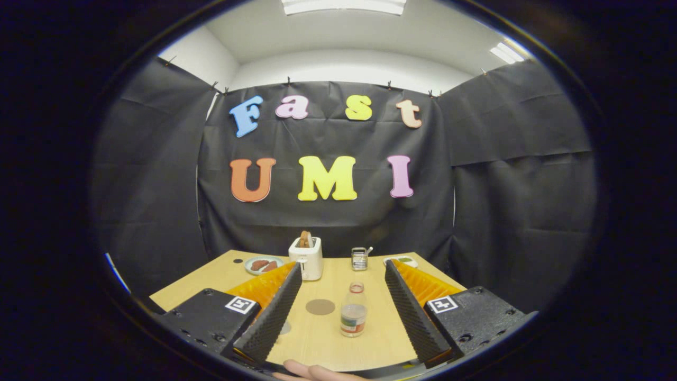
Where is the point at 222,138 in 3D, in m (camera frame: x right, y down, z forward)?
(-0.895, -0.498, 0.985)

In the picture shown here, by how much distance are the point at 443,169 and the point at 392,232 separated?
0.629m

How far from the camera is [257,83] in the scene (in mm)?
1043

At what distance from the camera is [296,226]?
0.980 metres

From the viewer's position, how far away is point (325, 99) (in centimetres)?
105.7

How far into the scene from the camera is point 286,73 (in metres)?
1.066

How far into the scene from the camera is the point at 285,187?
100.2 centimetres

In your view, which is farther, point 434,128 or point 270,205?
point 434,128

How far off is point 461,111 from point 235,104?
1767mm

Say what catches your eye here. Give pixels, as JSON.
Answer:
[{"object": "table", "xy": [328, 344]}]

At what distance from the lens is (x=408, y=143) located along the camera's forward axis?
3.531ft

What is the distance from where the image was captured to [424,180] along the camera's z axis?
1078 millimetres

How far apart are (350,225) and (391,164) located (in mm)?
501

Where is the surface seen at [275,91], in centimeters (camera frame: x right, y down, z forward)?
(-52.8, -94.8, 103.8)

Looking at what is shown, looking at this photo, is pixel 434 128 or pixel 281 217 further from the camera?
pixel 434 128

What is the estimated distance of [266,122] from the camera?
1.021 metres

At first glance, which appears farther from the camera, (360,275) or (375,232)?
(375,232)

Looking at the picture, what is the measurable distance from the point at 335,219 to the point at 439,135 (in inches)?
40.83
